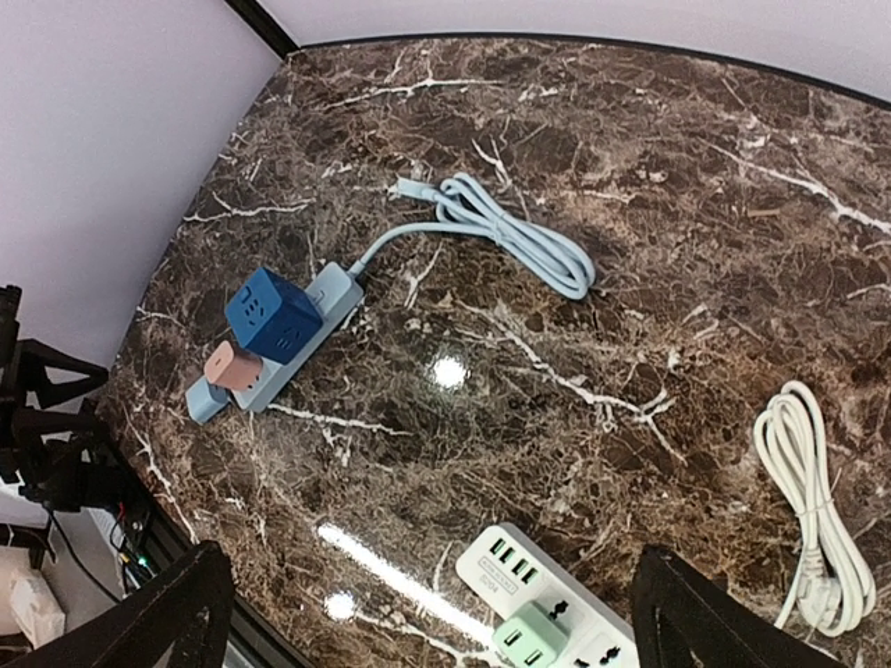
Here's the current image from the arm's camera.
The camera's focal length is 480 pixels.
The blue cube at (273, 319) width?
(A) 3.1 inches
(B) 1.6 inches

A

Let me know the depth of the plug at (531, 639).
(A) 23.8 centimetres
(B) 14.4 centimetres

A

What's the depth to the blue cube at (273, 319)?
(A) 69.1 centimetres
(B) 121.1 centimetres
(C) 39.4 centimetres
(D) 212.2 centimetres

C

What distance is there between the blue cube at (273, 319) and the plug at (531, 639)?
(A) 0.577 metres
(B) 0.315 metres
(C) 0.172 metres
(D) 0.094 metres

B

